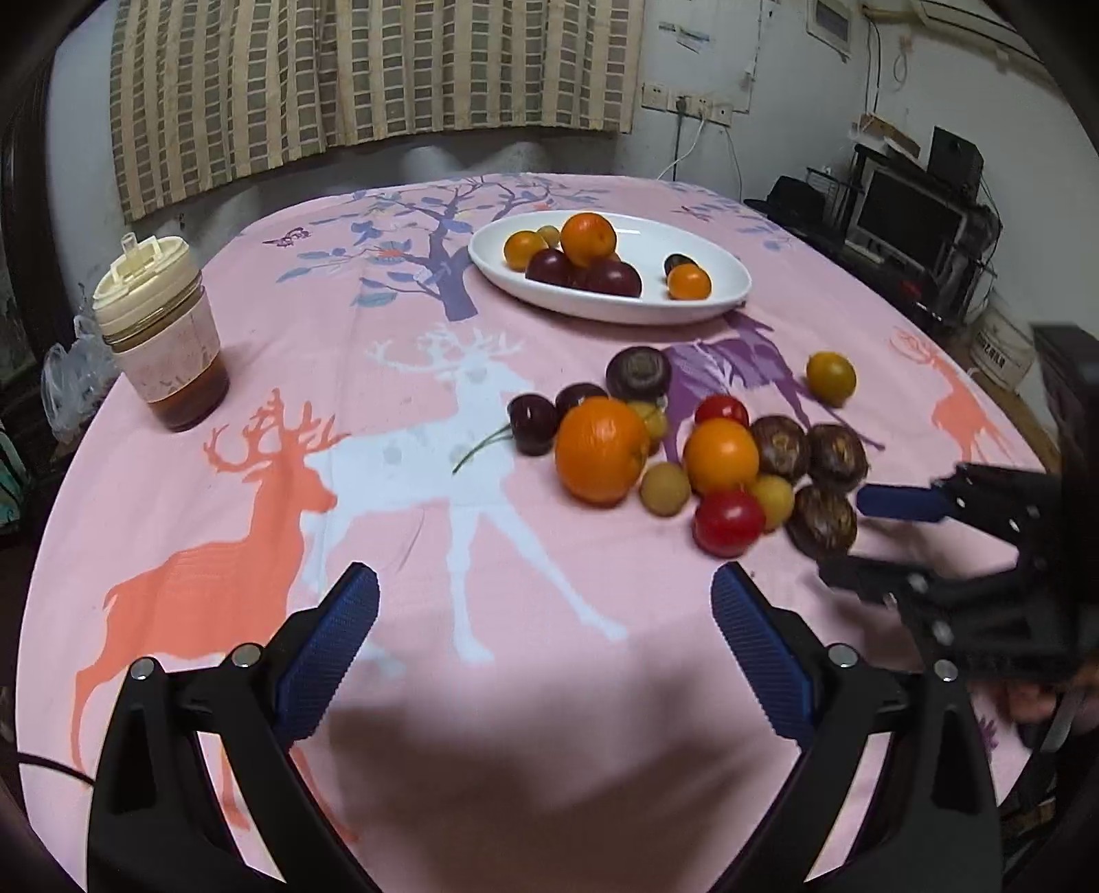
Input: If the two objects switched spots, which would shift left in the camera's view, the yellow fruit at column 830, row 373 or the orange at column 601, row 450?
Output: The yellow fruit
Input: To move the yellow fruit at column 830, row 373 onto the spot of the dark purple round fruit at column 532, row 417 by the shortest path, which way does it go in the image, left or right?
Output: Left
